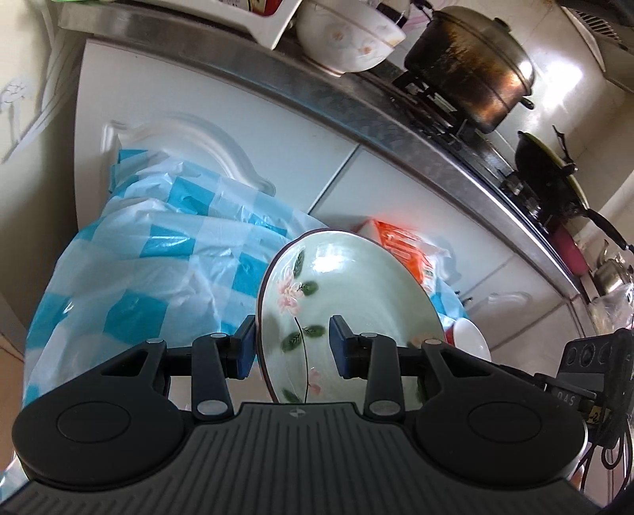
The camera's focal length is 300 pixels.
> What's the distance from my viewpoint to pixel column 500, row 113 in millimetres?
429
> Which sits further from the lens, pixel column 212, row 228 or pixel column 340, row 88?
pixel column 212, row 228
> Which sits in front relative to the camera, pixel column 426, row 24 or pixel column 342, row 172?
pixel column 342, row 172
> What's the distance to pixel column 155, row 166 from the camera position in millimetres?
324
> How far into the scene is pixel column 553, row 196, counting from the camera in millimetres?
533
